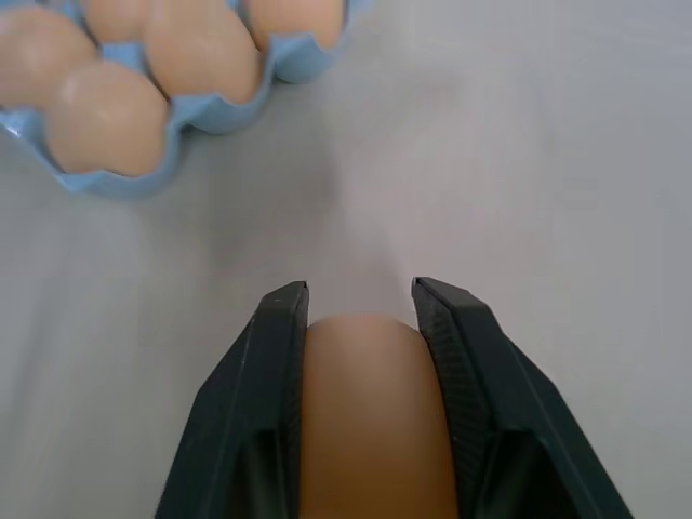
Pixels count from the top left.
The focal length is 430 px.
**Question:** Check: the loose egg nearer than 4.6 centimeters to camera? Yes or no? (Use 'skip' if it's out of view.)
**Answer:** No.

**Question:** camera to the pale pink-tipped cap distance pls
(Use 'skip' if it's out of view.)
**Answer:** skip

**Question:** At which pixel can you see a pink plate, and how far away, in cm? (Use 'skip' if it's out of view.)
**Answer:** skip

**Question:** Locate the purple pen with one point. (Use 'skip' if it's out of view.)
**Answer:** skip

